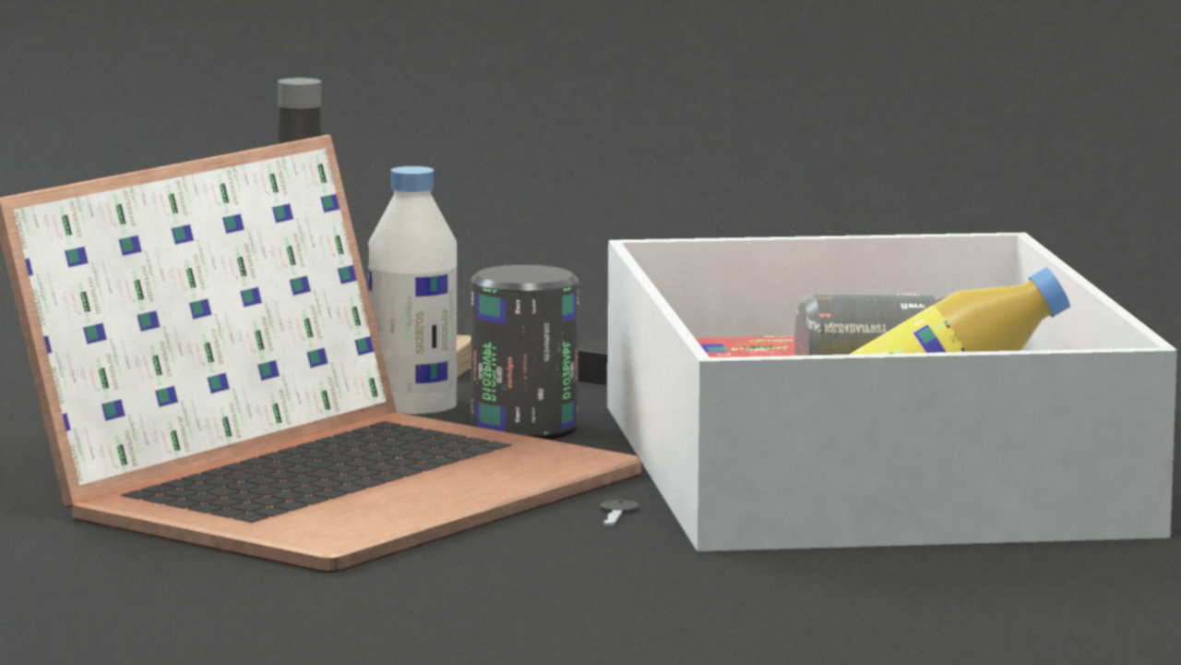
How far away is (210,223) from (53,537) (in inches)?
11.02

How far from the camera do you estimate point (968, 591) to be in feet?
8.181

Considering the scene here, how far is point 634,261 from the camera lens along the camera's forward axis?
9.408 feet

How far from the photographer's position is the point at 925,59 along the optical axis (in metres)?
4.682

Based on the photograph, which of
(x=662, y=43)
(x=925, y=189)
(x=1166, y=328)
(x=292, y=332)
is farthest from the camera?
(x=662, y=43)

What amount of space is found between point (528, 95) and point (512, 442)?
1.625 m

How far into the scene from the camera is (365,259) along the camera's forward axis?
3.505 metres

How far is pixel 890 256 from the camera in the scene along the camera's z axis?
2967 mm

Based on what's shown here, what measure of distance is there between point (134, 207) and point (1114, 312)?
641 millimetres

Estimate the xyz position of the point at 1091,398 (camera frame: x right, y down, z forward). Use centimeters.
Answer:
(31.1, 4.1, 259.5)

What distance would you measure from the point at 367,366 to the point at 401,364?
61 mm

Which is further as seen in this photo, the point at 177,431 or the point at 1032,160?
the point at 1032,160

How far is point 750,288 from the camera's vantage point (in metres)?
2.958

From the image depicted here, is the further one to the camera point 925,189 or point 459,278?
point 925,189

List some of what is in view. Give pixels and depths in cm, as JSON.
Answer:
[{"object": "can", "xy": [524, 350], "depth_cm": 284.7}, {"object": "key", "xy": [617, 510], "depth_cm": 266.8}]

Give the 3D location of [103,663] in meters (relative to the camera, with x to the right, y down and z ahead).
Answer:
(-0.271, 0.184, 2.333)

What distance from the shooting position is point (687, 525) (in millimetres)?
2616

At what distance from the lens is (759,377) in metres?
2.564
